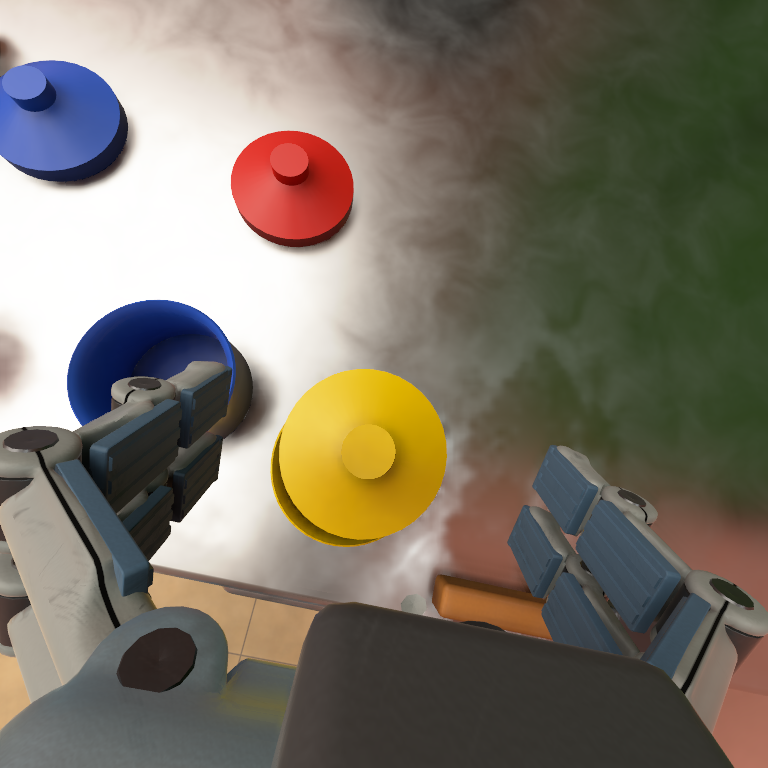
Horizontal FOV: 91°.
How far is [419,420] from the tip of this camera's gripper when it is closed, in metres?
0.079

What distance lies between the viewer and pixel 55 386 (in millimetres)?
272

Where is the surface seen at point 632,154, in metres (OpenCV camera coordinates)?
(0.242, -0.223, 0.368)

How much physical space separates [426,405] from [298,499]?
0.091 meters

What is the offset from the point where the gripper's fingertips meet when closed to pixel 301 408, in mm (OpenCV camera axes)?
(-46, -16, 72)

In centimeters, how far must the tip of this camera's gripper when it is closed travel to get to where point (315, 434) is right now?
7.4

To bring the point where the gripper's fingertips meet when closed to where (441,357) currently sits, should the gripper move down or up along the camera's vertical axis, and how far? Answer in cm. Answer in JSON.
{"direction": "up", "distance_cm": 5.2}

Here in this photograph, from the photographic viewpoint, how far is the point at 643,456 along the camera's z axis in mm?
317

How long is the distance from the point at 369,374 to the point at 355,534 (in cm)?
9.1

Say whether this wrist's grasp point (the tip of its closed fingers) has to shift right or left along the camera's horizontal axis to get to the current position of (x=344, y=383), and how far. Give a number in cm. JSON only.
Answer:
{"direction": "left", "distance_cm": 2.2}

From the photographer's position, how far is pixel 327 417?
8.36 inches

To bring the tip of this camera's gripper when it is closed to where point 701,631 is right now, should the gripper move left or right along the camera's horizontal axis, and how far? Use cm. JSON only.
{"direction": "right", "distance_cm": 6.1}

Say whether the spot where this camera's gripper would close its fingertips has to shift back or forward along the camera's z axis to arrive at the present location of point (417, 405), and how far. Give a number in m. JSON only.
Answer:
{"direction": "forward", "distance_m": 0.078}

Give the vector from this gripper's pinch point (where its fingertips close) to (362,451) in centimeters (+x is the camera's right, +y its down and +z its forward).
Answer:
(-1.0, 0.5, 4.8)

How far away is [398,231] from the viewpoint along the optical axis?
32.4 centimetres

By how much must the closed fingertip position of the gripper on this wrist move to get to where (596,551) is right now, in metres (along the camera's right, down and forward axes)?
(0.062, 0.018, -0.038)

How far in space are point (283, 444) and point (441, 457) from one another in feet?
0.302

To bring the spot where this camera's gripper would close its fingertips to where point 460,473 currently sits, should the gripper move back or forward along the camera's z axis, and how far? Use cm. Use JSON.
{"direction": "forward", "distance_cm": 15.0}

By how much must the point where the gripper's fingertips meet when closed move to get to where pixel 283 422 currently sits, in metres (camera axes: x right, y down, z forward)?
(-0.075, -0.001, 0.140)

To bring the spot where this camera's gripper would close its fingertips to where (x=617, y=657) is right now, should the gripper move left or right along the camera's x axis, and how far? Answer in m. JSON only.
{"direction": "right", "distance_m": 0.021}
